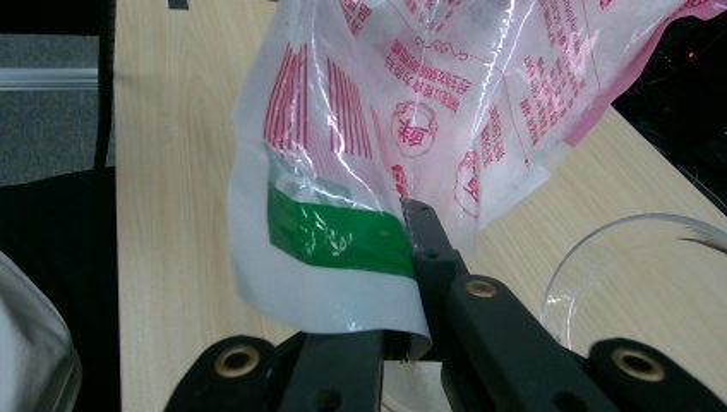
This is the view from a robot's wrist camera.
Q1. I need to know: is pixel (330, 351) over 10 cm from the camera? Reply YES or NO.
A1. NO

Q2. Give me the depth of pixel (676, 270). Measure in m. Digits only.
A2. 0.353

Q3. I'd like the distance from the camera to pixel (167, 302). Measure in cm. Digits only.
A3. 23.4

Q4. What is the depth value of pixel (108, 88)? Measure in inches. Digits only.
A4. 13.2

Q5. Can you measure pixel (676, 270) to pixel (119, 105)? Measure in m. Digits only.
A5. 0.532

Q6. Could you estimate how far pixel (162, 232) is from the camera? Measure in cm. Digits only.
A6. 26.1

